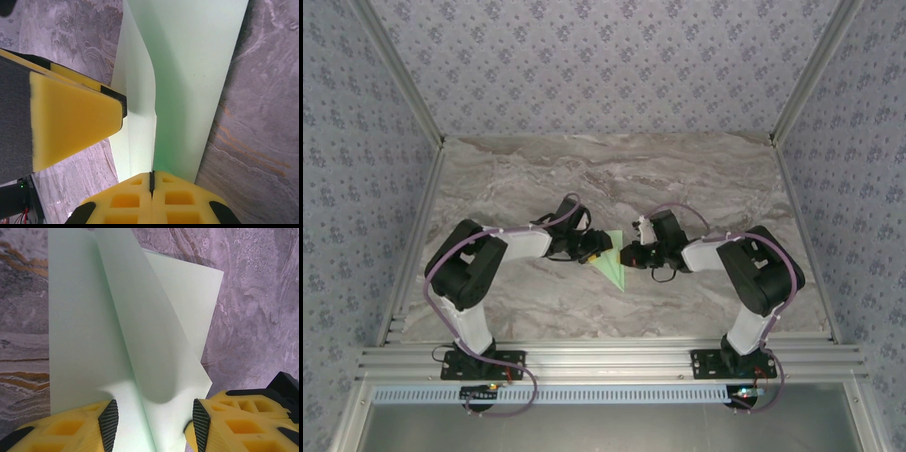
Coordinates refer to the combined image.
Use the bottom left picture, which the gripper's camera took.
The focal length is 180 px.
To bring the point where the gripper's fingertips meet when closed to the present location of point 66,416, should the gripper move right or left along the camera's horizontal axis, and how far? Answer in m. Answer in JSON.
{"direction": "left", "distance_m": 0.034}

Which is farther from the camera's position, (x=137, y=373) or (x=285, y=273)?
(x=285, y=273)

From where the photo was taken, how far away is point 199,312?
0.386ft

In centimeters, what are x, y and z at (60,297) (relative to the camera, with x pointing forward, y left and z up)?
(6.3, 3.1, 1.5)

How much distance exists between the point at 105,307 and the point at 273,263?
0.574 feet

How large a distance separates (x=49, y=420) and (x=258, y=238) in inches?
6.98

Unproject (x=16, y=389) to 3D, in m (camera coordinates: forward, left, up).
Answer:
(0.062, 0.046, -0.017)

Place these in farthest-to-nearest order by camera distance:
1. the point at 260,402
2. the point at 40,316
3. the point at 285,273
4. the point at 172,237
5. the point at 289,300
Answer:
the point at 289,300
the point at 285,273
the point at 260,402
the point at 172,237
the point at 40,316

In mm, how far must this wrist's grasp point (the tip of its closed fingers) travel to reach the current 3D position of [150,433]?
42

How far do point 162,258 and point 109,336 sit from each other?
0.146ft

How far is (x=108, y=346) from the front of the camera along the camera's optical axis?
0.08 m

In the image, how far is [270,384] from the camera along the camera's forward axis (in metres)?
0.16

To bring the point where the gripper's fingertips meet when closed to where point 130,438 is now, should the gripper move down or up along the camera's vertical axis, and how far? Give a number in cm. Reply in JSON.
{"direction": "down", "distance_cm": 2.5}

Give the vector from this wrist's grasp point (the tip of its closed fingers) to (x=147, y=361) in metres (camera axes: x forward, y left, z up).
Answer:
(0.005, 0.004, 0.024)

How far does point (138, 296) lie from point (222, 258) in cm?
7.1

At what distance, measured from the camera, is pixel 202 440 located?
0.08 m

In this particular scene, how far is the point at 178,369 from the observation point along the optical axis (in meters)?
0.12

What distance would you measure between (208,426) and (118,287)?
0.07 meters

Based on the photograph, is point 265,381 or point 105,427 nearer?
point 105,427

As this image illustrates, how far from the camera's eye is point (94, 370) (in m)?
0.08

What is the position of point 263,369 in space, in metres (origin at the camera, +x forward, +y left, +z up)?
(0.261, -0.161, -0.041)

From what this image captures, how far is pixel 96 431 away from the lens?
68mm

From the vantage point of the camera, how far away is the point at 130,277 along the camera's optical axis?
76 mm

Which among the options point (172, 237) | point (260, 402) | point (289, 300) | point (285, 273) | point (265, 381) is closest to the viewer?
point (172, 237)

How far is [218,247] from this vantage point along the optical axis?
0.11 m

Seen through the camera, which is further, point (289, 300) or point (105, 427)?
point (289, 300)
